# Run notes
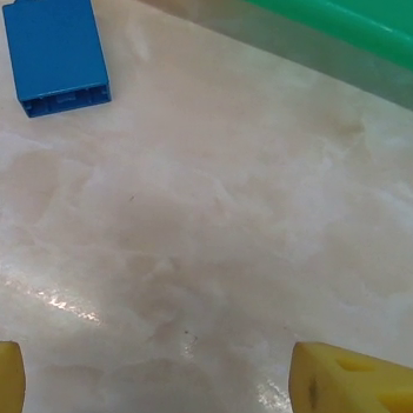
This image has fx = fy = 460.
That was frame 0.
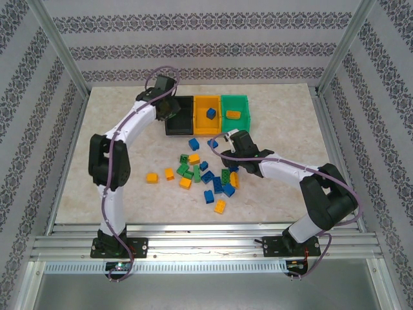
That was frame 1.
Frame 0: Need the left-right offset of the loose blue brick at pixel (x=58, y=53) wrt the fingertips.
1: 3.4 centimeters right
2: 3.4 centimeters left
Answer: 2
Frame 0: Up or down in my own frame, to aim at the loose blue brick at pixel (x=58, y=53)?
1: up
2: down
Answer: 1
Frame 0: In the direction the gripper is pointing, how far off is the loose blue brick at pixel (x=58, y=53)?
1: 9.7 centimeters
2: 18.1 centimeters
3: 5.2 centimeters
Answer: 1
